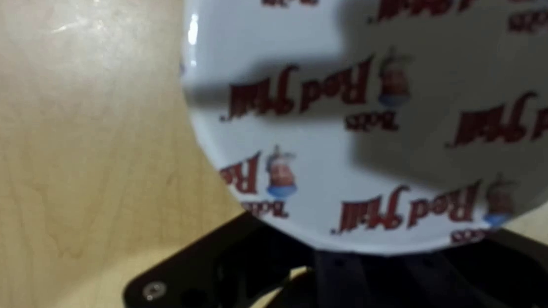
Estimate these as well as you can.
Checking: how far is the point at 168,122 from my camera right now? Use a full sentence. From the viewpoint of this photo, the point at 168,122 is 0.169 metres away.
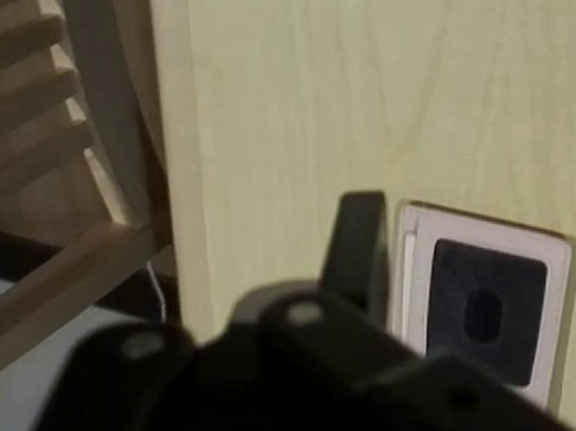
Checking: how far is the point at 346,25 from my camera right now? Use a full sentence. From the viewpoint of this photo, the point at 346,25 is 0.376 metres away.
